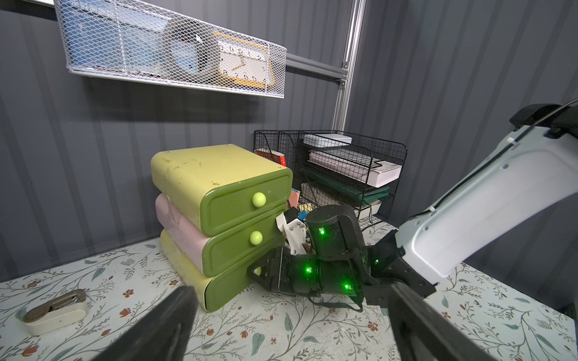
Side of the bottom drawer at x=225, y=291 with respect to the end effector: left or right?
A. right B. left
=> B.
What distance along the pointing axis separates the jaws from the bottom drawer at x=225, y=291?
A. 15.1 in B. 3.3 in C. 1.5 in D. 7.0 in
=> D.
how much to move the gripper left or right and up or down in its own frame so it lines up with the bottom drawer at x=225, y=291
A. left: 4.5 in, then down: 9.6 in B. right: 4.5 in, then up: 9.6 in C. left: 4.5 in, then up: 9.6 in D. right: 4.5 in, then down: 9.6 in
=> A.
